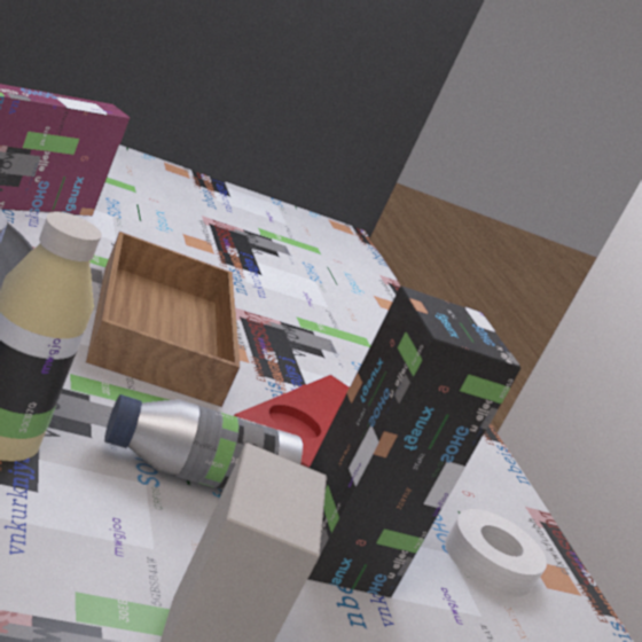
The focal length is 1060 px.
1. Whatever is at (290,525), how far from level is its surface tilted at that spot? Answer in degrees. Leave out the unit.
0
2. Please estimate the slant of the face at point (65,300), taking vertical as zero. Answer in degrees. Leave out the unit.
23
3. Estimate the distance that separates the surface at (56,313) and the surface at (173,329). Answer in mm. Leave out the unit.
268
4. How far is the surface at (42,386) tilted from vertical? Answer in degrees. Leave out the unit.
0
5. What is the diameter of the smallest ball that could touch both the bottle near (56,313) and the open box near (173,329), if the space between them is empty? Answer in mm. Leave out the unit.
100
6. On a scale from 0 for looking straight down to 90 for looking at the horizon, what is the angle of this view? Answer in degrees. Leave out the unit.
70
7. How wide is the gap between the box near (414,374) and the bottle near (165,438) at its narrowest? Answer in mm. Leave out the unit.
9
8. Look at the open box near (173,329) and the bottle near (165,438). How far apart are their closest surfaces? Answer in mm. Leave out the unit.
75
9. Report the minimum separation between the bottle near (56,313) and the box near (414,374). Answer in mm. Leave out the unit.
158
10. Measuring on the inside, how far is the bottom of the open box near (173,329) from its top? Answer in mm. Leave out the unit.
30
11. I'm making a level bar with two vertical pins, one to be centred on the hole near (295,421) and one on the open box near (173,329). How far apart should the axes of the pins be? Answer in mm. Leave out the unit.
137
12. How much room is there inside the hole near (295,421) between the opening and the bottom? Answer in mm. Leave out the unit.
8
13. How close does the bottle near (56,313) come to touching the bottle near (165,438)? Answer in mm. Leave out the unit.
35
